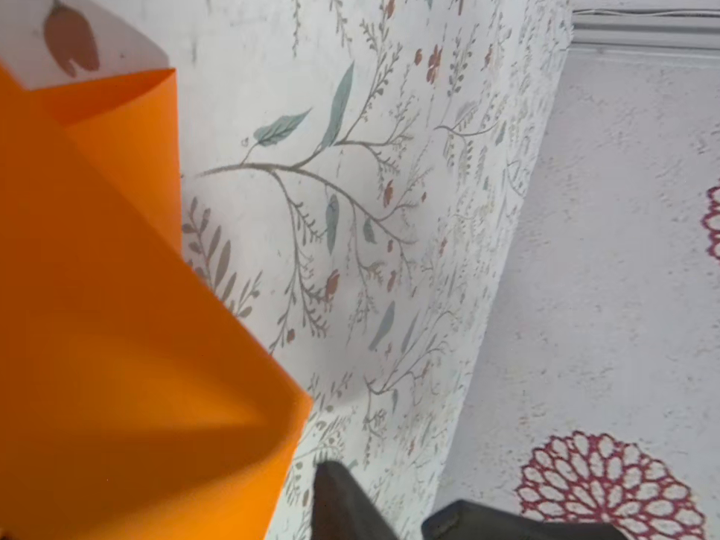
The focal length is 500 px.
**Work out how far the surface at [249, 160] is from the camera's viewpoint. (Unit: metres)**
0.125 m

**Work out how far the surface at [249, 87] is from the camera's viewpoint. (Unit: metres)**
0.116 m

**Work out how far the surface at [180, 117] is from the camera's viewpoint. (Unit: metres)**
0.097 m

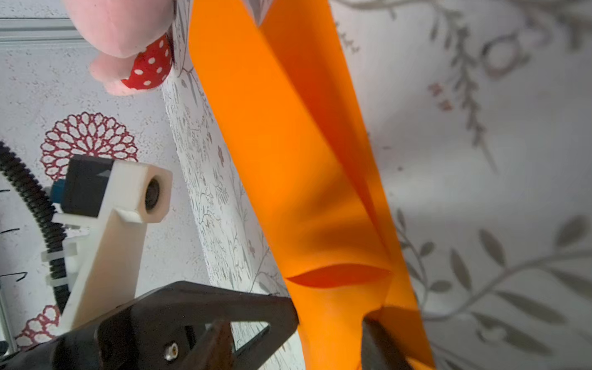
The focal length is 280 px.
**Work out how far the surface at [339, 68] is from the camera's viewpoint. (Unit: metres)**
0.079 m

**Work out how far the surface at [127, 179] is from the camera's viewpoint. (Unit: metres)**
0.150 m

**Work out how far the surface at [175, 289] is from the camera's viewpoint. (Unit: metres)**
0.158 m

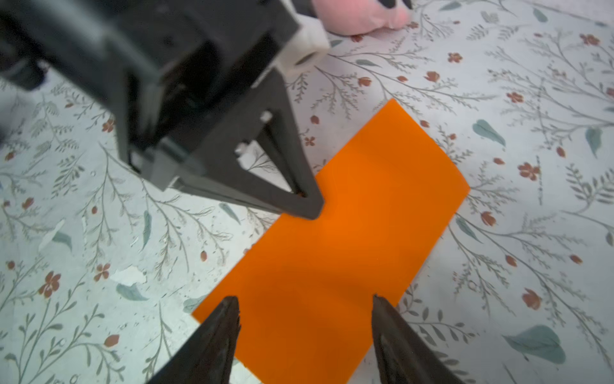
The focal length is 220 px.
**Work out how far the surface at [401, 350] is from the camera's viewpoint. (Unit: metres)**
0.067 m

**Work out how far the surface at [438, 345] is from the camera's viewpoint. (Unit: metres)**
0.145 m

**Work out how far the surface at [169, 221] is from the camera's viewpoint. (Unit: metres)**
0.199 m

